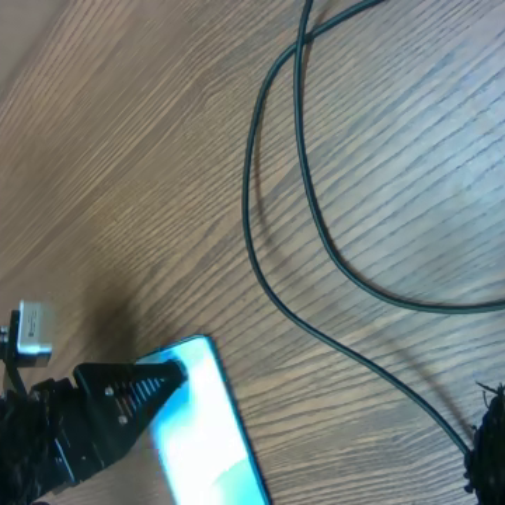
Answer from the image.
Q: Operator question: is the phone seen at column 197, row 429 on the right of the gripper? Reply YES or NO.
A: NO
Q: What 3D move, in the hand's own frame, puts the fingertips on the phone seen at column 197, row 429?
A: 5.8 centimetres to the left / 21.5 centimetres down / 20.4 centimetres forward
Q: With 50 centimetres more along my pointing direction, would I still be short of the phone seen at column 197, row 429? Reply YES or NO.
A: NO
